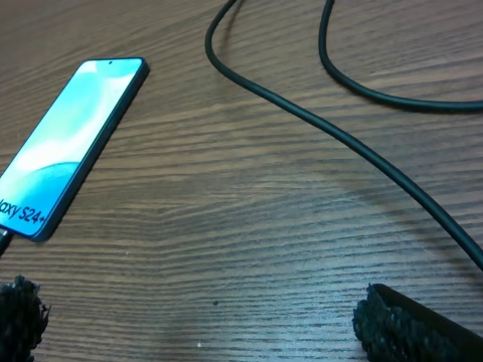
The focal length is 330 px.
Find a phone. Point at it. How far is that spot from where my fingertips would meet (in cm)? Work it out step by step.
Where the fingertips would meet: pixel (206, 299), depth ≈ 9.5 cm
Phone: pixel (23, 206), depth ≈ 21.6 cm
Ahead = object depth - fingertip depth = 21.6 - 9.5 = 12.1 cm
Right of the fingertips ≈ -12.2 cm
Down from the fingertips ≈ -1.7 cm
Distance = sqrt(ahead^2 + right^2 + down^2) = sqrt(12.1^2 + (-12.2)^2 + (-1.7)^2) = 17.3 cm
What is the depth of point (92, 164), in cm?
22.4
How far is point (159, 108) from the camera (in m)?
0.233
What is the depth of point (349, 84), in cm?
18.0
